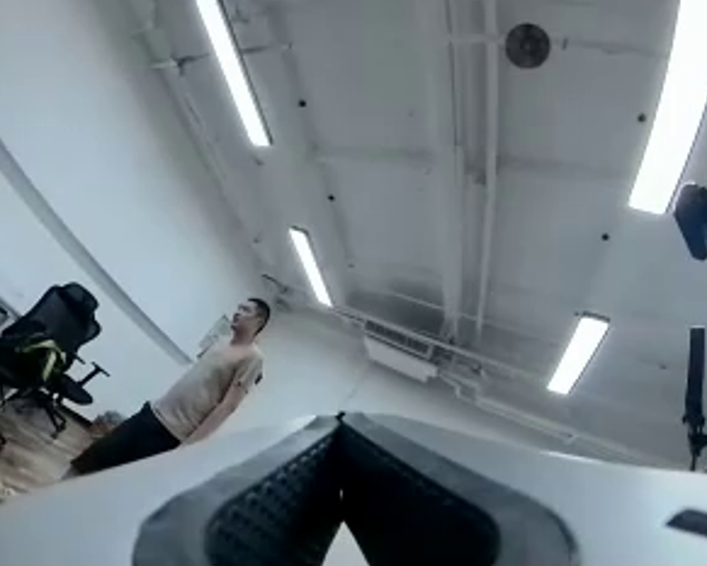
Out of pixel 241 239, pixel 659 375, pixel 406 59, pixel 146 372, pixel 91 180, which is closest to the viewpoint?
pixel 406 59

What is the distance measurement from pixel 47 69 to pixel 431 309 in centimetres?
469.7

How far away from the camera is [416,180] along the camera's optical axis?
3096mm

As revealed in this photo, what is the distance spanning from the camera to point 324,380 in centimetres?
511.1

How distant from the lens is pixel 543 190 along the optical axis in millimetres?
2667

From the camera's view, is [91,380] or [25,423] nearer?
[25,423]

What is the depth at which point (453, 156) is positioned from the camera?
8.347ft

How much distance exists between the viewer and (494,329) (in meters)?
4.354

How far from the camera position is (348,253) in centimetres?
454.0

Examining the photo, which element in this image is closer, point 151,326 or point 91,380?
point 91,380

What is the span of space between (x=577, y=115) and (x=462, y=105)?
30.90 inches

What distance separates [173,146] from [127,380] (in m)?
2.817

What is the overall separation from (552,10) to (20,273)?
14.872ft

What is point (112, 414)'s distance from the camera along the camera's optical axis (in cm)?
390.8

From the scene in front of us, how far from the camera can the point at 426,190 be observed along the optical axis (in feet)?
10.228

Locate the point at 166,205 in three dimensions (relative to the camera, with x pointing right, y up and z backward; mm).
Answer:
(-2055, 820, -3664)

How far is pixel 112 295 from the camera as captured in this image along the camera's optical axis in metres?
3.498

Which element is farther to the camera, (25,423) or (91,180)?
(91,180)

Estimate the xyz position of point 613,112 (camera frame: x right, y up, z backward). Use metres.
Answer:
(1.688, 1.032, -1.931)

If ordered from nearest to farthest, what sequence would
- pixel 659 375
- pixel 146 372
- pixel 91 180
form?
pixel 91 180 < pixel 659 375 < pixel 146 372

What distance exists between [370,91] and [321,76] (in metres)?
0.455

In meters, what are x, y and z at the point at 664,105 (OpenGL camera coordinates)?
(1.321, 0.691, -1.173)

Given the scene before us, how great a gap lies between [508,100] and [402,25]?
897mm
